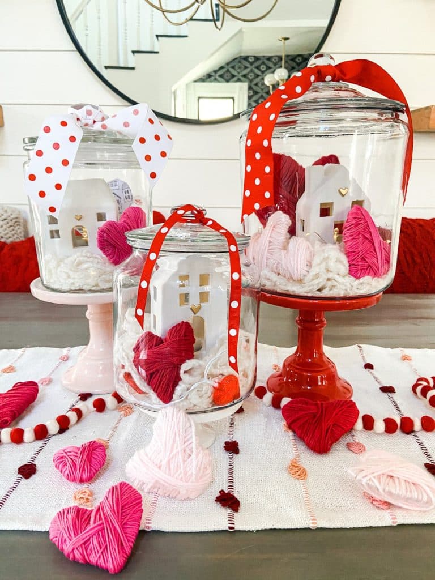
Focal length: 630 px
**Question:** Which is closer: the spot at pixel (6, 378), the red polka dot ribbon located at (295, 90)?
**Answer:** the red polka dot ribbon located at (295, 90)

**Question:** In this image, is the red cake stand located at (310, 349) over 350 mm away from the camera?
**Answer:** yes

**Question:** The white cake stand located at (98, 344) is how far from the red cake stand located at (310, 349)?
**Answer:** 296 mm

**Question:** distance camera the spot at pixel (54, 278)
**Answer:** 825 mm

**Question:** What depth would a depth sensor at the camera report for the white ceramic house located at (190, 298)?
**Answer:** 680 mm

